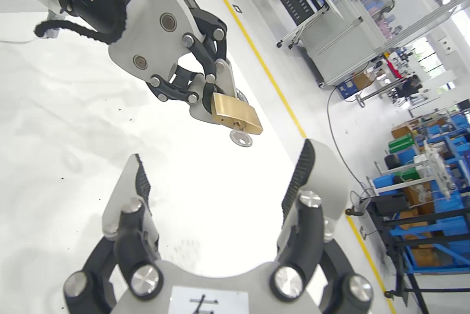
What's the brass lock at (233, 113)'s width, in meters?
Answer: 0.026 meters
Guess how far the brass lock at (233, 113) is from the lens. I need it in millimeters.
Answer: I'd say 163 millimeters.
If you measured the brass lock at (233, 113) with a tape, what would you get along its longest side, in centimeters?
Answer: 4.3 centimeters.
